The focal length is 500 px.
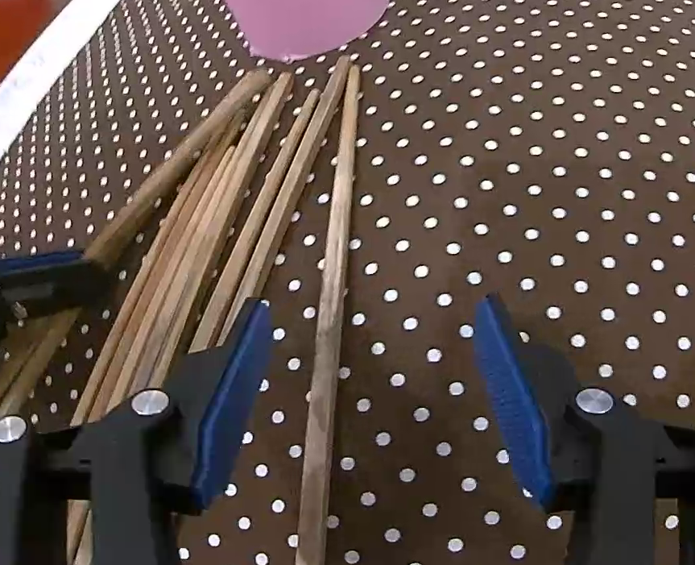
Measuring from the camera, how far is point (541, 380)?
0.088 m

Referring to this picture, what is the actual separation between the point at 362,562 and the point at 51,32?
1.327ft

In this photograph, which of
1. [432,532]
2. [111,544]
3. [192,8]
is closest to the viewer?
[111,544]

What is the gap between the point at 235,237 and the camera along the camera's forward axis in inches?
6.82

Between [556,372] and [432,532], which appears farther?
[432,532]

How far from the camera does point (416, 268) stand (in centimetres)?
14.9

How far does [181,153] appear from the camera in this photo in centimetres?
19.2

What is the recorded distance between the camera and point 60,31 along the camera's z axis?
30.3 cm

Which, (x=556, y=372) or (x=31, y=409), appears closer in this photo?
(x=556, y=372)

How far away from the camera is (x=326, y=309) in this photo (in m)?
0.145

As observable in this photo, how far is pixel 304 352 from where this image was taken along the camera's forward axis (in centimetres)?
14.6

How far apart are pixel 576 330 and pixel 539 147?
6.7 centimetres

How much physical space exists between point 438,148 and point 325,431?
10.0 centimetres

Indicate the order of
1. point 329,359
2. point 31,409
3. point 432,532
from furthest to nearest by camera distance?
point 31,409 > point 329,359 > point 432,532

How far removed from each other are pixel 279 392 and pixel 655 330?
0.353ft

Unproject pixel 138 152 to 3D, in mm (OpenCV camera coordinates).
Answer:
(-95, -55, 206)

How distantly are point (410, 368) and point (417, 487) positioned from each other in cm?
3.3

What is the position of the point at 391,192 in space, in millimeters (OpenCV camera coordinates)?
(15, -30, 162)

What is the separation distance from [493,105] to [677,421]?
125mm

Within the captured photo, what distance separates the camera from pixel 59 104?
249 mm

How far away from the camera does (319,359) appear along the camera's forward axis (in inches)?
5.51

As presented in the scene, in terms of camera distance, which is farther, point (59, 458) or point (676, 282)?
point (676, 282)

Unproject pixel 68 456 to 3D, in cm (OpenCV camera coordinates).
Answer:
(-4.6, 3.2, 7.2)
